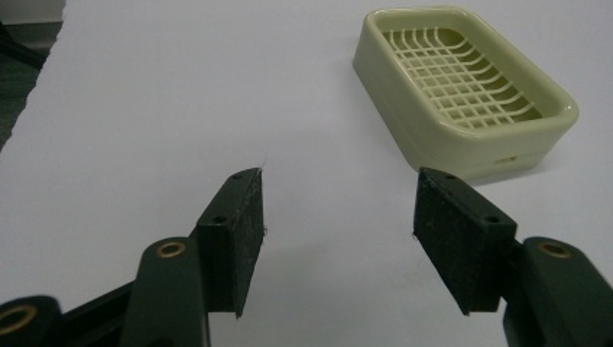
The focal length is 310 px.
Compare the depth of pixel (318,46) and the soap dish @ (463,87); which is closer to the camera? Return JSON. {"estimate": "soap dish @ (463,87)"}
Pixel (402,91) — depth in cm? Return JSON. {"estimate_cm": 16.9}
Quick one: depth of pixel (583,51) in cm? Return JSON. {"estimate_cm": 25.6}
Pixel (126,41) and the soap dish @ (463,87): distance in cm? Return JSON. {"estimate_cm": 23.4}
